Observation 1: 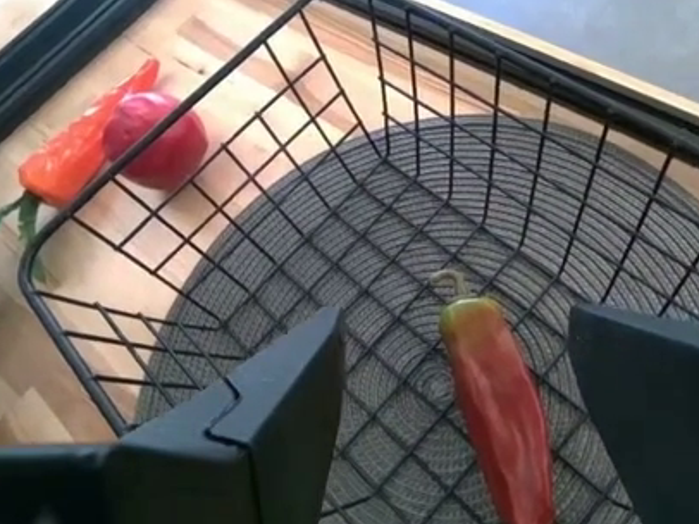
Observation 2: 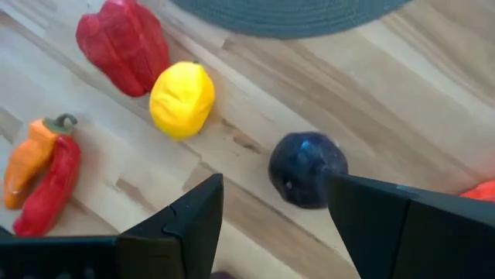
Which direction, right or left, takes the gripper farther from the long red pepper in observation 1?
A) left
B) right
A

